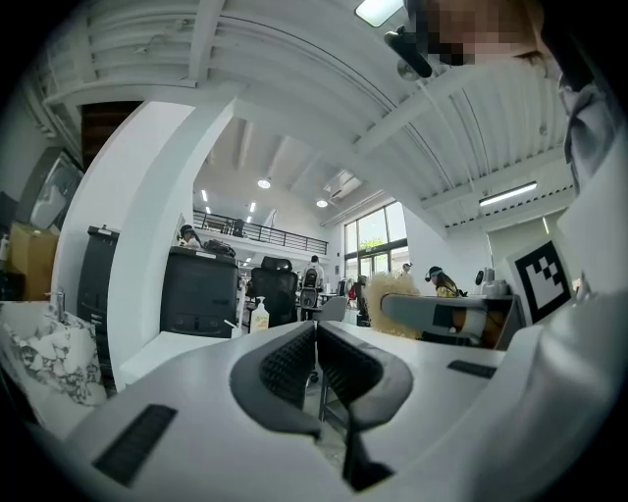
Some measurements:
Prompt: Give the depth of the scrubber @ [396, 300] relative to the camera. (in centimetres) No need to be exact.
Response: 13 centimetres or so.

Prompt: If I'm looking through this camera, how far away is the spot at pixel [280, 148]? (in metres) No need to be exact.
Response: Roughly 4.45 metres.

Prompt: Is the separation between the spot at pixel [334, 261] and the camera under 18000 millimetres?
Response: Yes

